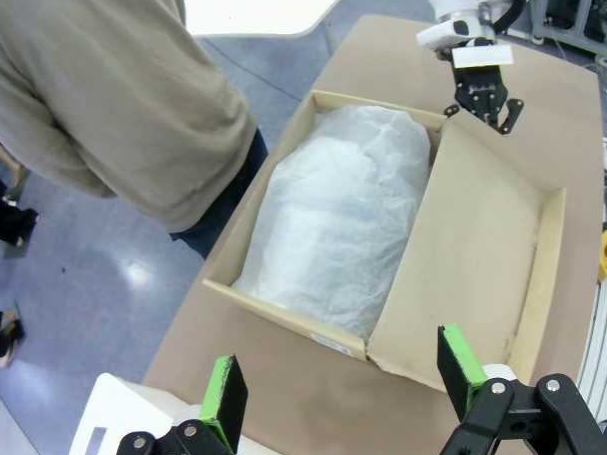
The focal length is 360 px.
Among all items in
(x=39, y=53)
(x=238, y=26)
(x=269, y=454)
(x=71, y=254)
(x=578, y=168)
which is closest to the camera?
(x=39, y=53)

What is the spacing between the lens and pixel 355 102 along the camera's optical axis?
0.512 metres

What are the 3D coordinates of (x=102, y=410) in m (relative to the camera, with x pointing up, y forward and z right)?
(-0.232, 0.373, -0.258)

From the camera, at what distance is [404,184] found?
1.513 ft

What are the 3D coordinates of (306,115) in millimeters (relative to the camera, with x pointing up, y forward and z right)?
(169, 531, 3)

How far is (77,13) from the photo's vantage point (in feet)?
1.095

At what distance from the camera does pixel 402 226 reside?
0.441m

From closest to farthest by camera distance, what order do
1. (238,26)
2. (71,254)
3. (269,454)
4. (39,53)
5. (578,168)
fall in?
(39,53)
(269,454)
(578,168)
(238,26)
(71,254)

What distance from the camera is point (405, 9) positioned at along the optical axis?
2.070 m

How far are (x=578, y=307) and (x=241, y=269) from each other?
49.8 cm

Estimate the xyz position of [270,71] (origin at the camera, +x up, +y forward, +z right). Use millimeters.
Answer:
(936, 2041, -197)

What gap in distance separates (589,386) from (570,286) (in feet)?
0.754

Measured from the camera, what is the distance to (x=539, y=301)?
40.6 cm

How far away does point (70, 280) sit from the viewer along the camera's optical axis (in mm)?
1866

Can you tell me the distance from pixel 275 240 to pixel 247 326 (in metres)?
0.162

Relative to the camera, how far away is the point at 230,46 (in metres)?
2.247

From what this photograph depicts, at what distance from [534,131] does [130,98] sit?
669 mm

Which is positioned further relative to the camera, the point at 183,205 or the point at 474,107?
the point at 183,205

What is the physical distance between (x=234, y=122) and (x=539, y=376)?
64.3 cm

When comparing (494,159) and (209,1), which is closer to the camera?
(494,159)

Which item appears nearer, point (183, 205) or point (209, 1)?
point (183, 205)

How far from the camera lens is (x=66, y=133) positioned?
1.445 ft

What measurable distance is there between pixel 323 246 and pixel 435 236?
13.3 cm
